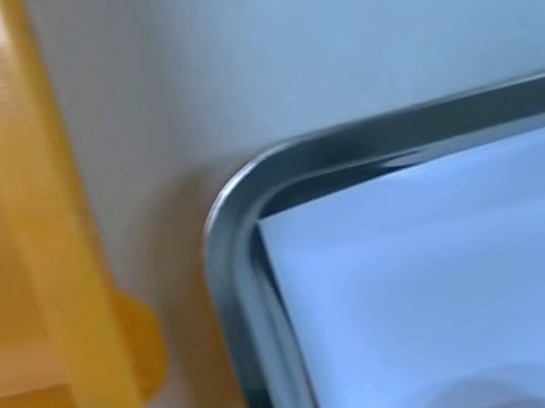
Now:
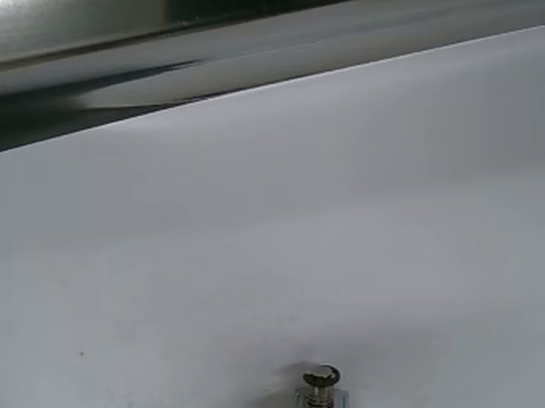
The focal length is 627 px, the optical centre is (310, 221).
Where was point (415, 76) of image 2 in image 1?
[525, 141]
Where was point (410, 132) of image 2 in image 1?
[524, 168]
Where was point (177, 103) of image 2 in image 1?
[414, 162]
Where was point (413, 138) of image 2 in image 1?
[525, 171]
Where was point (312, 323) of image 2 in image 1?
[477, 271]
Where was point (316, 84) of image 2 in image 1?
[479, 149]
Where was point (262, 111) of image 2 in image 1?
[454, 163]
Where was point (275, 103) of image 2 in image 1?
[460, 159]
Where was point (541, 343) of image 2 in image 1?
out of view
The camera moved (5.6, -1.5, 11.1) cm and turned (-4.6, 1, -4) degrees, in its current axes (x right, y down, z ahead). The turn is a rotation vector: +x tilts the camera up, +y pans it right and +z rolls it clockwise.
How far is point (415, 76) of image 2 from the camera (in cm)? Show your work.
Same point in image 1: (525, 141)
Lens distortion: small
Corrected for the turn = (525, 141) rotated by (4.6, -1, 4) degrees = (522, 105)
Disparity in x = 522 - 415 = 107 px
Pixels from centre = 522 - 310 = 212 px
Depth = (focal length * move right - pixels from centre * move ahead) / disparity = (627 * 5.6 - 212 * 11.1) / 107 = (3511.2 - 2353.2) / 107 = 1158 / 107 = 10.8 cm
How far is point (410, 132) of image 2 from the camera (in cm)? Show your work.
Same point in image 1: (524, 168)
Lens distortion: small
Corrected for the turn = (524, 168) rotated by (4.6, -1, 4) degrees = (519, 132)
Disparity in x = 519 - 410 = 109 px
Pixels from centre = 519 - 310 = 209 px
Depth = (focal length * move right - pixels from centre * move ahead) / disparity = (627 * 5.6 - 209 * 11.1) / 109 = (3511.2 - 2319.9) / 109 = 1191.3 / 109 = 10.9 cm
